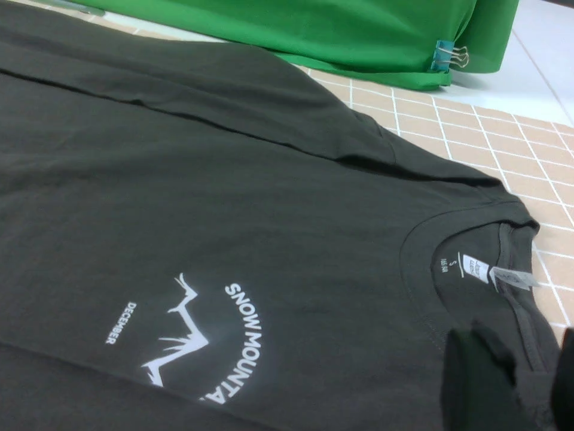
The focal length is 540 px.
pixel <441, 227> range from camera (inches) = 15.8
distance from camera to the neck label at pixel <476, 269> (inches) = 14.4
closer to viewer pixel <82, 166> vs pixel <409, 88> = pixel <82, 166>
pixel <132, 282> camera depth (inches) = 12.3
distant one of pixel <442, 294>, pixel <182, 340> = pixel <442, 294>
